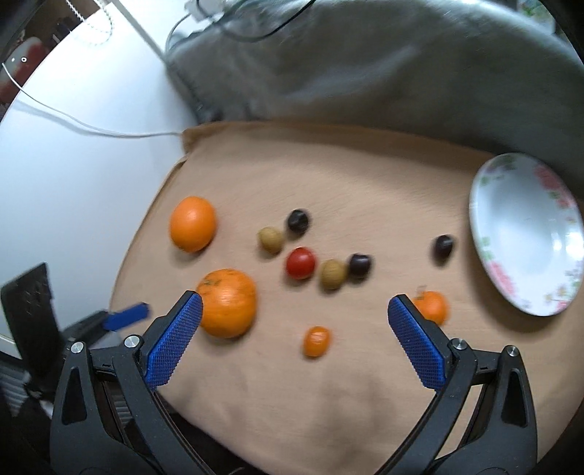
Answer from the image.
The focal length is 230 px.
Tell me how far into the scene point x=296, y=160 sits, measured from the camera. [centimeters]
29.4 centimeters
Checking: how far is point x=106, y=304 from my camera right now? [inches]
12.9 inches
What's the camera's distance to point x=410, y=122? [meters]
0.204 meters
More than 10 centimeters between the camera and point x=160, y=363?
No
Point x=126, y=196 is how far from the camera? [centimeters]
32.8 centimeters
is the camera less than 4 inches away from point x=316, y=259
No
